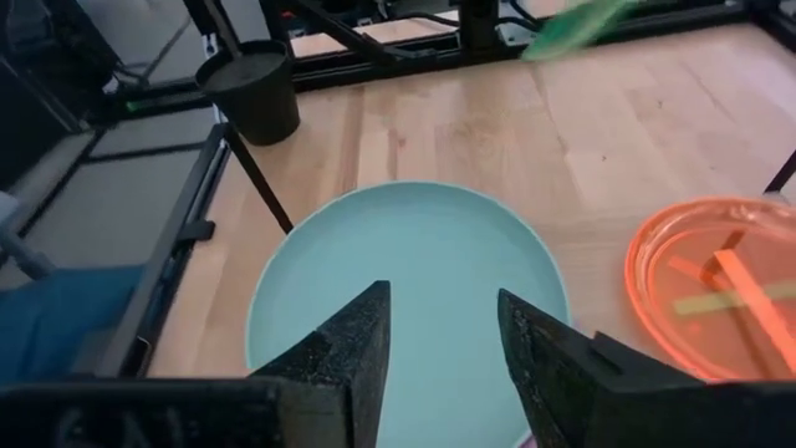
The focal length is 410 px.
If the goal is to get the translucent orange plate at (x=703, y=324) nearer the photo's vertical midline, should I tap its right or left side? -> right
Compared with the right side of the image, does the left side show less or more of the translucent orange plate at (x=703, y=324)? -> less
